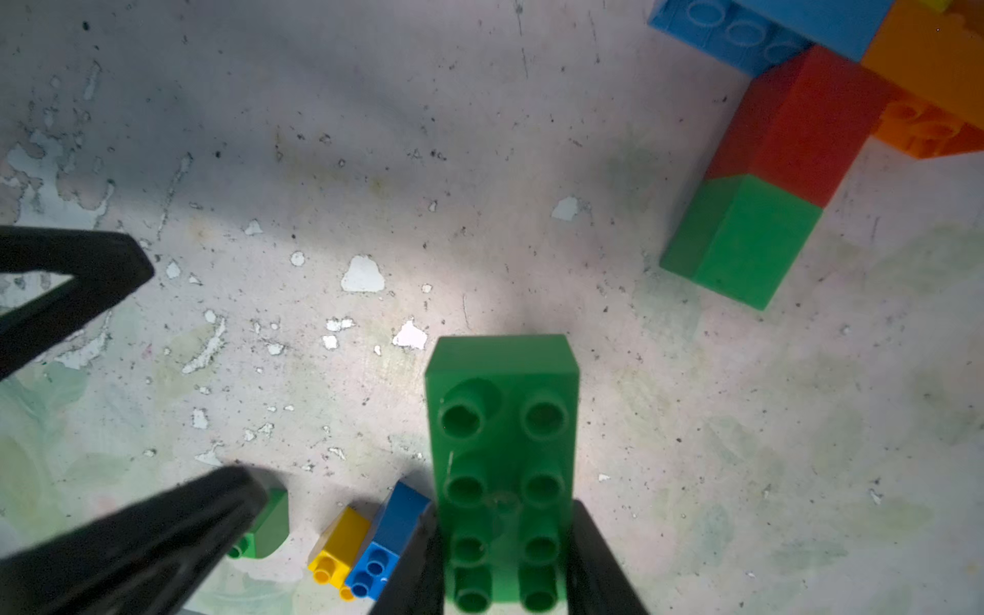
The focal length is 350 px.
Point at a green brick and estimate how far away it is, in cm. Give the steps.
Position in the image: (500, 383)
Edges: (434, 475), (573, 473)
Size in pixels = sqrt((573 - 434)^2 + (475 - 473)^2) = 139 px
True size: about 3.1 cm
Distance from the camera = focal length * true size / size in pixels = 350 * 3.1 / 139 = 7.8 cm
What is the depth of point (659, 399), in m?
0.180
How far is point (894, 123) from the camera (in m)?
0.136
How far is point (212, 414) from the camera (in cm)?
19.1
